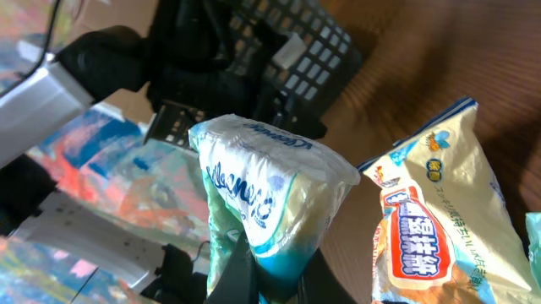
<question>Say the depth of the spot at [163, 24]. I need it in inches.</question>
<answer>10.9 in</answer>
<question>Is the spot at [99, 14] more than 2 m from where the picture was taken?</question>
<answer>no</answer>
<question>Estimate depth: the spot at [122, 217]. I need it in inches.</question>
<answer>42.9 in</answer>
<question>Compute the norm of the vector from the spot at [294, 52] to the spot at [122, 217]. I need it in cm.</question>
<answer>105.3 cm</answer>
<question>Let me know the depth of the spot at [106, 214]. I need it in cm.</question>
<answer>107.0 cm</answer>
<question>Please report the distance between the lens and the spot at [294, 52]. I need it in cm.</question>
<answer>32.1 cm</answer>
